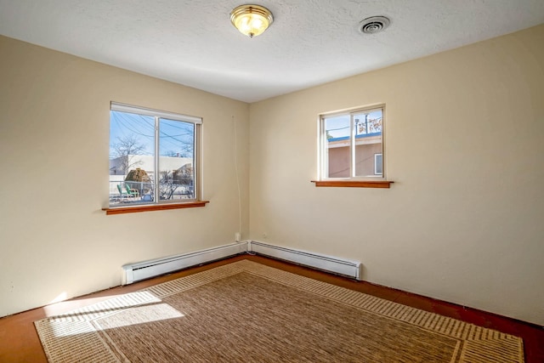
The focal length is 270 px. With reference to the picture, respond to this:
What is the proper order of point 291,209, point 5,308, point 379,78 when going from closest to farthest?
point 5,308 → point 379,78 → point 291,209

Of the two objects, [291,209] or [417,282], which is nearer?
[417,282]

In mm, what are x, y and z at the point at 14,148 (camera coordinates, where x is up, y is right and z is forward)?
(289, -2253, 2352)

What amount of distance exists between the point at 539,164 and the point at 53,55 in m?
4.36

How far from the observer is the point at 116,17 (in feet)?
6.70

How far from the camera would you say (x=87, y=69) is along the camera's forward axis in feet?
9.02

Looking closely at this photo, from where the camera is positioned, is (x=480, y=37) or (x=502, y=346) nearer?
(x=502, y=346)

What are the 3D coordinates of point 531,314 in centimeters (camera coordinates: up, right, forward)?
(-107, 210, 218)

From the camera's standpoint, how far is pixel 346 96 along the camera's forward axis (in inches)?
129

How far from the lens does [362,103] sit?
313cm

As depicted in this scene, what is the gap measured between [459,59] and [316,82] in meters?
1.50

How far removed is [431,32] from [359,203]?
5.88 ft

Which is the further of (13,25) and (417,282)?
(417,282)

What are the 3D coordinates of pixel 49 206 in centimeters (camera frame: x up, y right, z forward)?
(-23, -209, 254)

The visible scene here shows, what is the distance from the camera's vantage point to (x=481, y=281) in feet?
7.89

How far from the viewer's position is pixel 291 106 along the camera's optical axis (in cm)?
386

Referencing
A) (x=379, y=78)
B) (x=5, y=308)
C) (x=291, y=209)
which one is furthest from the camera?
(x=291, y=209)

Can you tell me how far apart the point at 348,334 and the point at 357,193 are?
1.60 meters

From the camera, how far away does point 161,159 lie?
3.42m

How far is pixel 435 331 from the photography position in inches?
81.5

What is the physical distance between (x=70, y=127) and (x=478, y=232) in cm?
397

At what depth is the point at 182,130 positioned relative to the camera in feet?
12.0

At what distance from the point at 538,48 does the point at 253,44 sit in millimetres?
2332
